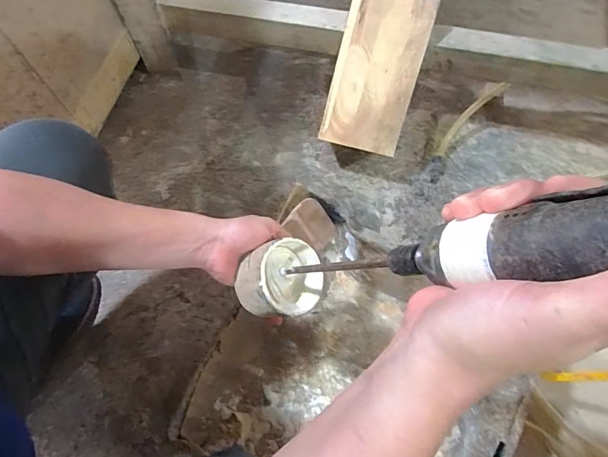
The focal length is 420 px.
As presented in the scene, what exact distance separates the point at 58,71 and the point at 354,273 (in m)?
0.564

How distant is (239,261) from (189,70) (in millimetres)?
602

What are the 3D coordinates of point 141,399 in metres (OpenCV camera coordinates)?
(-0.249, 0.260, 0.617)

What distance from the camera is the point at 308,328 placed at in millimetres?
636

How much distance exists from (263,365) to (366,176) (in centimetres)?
38.5

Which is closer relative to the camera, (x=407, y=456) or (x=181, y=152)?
(x=407, y=456)

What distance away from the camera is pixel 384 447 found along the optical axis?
0.189 metres

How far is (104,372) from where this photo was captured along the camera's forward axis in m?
0.630

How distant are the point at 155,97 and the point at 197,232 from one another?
56.4 cm

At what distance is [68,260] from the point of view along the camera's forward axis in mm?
352

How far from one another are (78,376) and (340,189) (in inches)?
20.97

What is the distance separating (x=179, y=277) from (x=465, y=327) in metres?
0.593

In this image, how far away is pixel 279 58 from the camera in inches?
35.41

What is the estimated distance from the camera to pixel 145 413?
0.607 m

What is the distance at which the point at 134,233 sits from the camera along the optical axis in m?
0.373

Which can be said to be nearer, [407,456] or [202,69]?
[407,456]

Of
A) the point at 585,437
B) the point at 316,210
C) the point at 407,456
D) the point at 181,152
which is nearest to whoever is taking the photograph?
the point at 407,456

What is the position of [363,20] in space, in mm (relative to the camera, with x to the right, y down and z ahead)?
(90, -324, 665)

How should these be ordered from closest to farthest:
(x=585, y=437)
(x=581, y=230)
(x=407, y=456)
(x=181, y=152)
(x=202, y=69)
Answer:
(x=581, y=230) < (x=407, y=456) < (x=585, y=437) < (x=181, y=152) < (x=202, y=69)

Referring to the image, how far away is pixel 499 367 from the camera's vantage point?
0.171m

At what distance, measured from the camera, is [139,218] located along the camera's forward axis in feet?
1.250

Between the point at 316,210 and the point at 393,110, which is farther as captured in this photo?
the point at 393,110

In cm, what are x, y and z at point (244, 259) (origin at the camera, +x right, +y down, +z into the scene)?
(-6.4, 3.3, 43.5)
